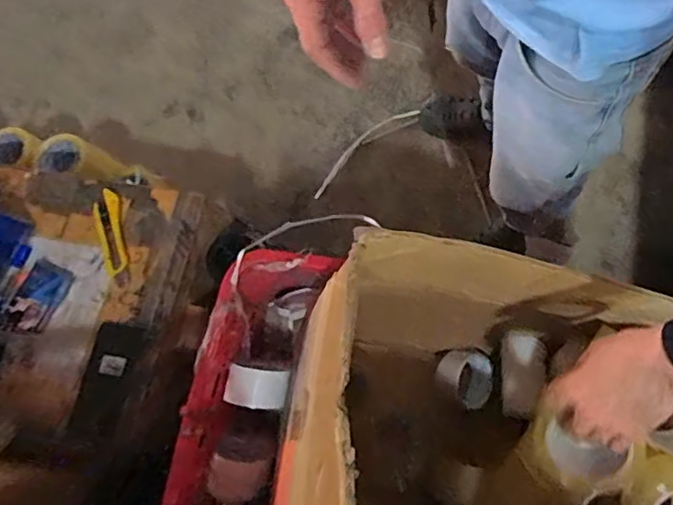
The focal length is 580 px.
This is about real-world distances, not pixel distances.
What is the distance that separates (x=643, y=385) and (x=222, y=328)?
0.505 m

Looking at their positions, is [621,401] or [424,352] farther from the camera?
[424,352]

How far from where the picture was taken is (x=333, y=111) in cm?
140.9

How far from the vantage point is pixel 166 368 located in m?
0.956

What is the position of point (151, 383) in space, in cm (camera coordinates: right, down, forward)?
(-25.6, 17.9, 93.9)

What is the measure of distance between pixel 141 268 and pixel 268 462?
0.351 m

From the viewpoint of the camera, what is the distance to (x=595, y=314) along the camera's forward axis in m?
0.675

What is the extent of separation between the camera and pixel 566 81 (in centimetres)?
51.3

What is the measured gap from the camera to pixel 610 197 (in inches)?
48.11

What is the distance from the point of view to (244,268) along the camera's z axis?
31.29 inches

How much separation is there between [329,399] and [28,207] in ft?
2.232

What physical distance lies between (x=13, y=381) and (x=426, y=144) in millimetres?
888

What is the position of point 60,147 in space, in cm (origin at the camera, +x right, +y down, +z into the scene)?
(-51.1, -20.9, 119.2)

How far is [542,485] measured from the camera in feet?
2.221

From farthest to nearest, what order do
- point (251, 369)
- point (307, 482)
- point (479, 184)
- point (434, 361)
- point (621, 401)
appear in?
point (479, 184) > point (434, 361) > point (251, 369) > point (307, 482) > point (621, 401)

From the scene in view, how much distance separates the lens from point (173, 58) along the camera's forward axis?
1.519m

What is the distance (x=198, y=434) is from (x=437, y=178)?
31.65 inches

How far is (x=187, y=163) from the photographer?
1418mm

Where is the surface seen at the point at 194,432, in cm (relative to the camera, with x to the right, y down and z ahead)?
(-16.1, 20.9, 78.1)

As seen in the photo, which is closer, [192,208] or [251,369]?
[251,369]

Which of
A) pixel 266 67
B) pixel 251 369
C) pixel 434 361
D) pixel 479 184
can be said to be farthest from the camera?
pixel 266 67

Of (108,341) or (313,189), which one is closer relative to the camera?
(108,341)

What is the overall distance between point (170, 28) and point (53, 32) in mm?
319
